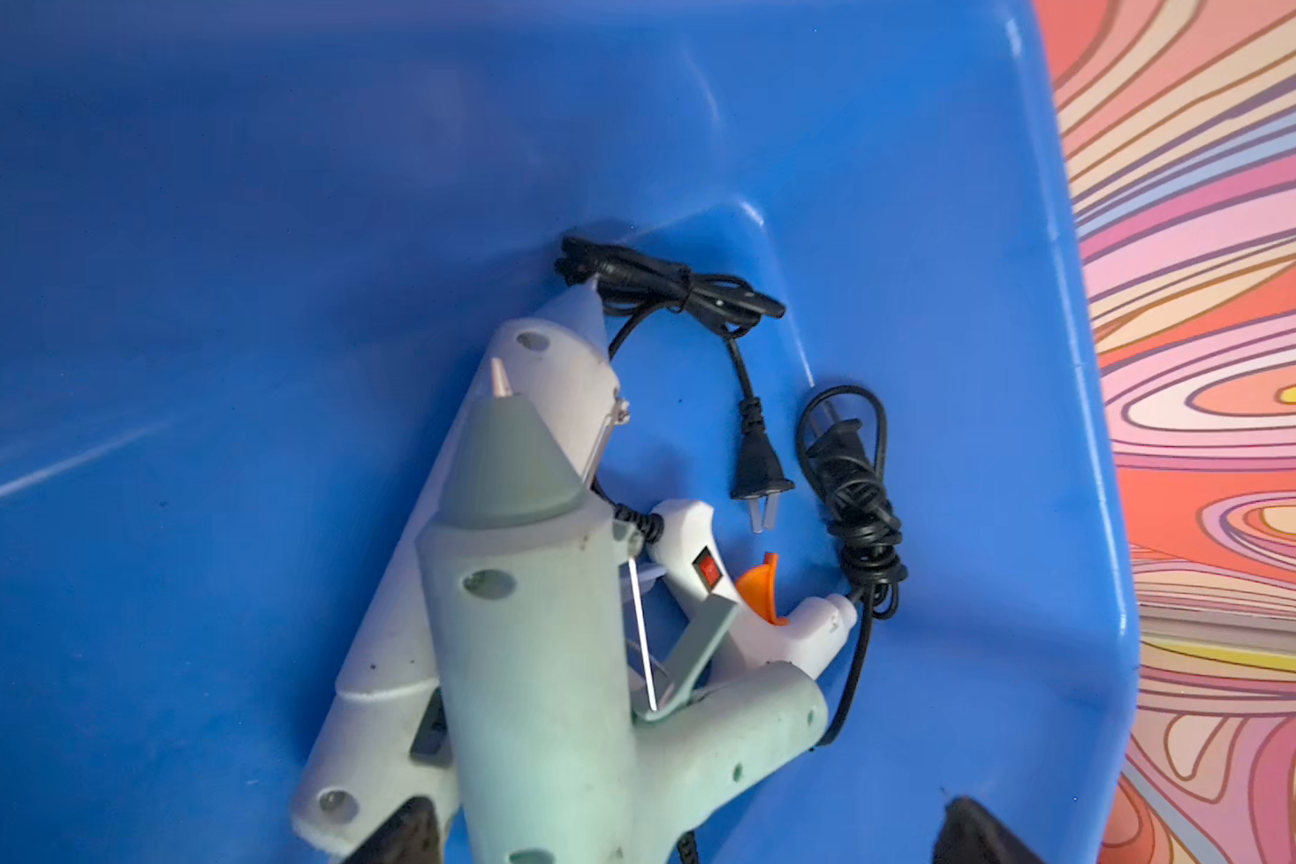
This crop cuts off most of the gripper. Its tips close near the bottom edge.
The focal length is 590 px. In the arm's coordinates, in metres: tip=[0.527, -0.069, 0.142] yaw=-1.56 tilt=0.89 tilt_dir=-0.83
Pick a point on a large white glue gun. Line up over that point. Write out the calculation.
Large white glue gun: pixel (384, 655)
Spot straight below the gripper: (559, 764)
Error right in the picture ≈ -0.021 m
Error up in the picture ≈ 0.017 m
Picture right, in the arm's axes = (cos(yaw), sin(yaw)) = (cos(-1.56), sin(-1.56)) = (0.011, -1.000)
Picture up, in the arm's axes = (-sin(yaw), cos(yaw)) = (1.000, 0.011)
Move = error right × picture right + error up × picture up = -0.021 × (0.011, -1.000) + 0.017 × (1.000, 0.011) = (0.017, 0.021) m
Goal = tip + move = (0.527, -0.069) + (0.017, 0.021) = (0.544, -0.048) m
Length of the move = √(0.017² + 0.021²) = 0.027 m
Lined up before the move (within 0.02 m)? 0.027 ≥ 0.02, so no
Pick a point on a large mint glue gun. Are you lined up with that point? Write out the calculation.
Large mint glue gun: pixel (541, 709)
Spot straight below the gripper: (559, 764)
Error right in the picture ≈ -0.005 m
Error up in the picture ≈ 0.012 m
Picture right, in the arm's axes = (cos(yaw), sin(yaw)) = (cos(-1.56), sin(-1.56)) = (0.011, -1.000)
Picture up, in the arm's axes = (-sin(yaw), cos(yaw)) = (1.000, 0.011)
Move = error right × picture right + error up × picture up = -0.005 × (0.011, -1.000) + 0.012 × (1.000, 0.011) = (0.012, 0.005) m
Goal = tip + move = (0.527, -0.069) + (0.012, 0.005) = (0.539, -0.064) m
Length of the move = √(0.012² + 0.005²) = 0.013 m
Lined up (within 0.02 m)? 0.013 < 0.02, so yes
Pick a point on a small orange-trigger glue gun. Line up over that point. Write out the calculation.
Small orange-trigger glue gun: pixel (697, 562)
Spot straight below the gripper: (559, 764)
Error right in the picture ≈ 0.095 m
Error up in the picture ≈ 0.036 m
Picture right, in the arm's axes = (cos(yaw), sin(yaw)) = (cos(-1.56), sin(-1.56)) = (0.011, -1.000)
Picture up, in the arm's axes = (-sin(yaw), cos(yaw)) = (1.000, 0.011)
Move = error right × picture right + error up × picture up = 0.095 × (0.011, -1.000) + 0.036 × (1.000, 0.011) = (0.037, -0.095) m
Goal = tip + move = (0.527, -0.069) + (0.037, -0.095) = (0.564, -0.164) m
Length of the move = √(0.037² + (-0.095)²) = 0.102 m
Lined up before the move (within 0.02 m)? 0.102 ≥ 0.02, so no
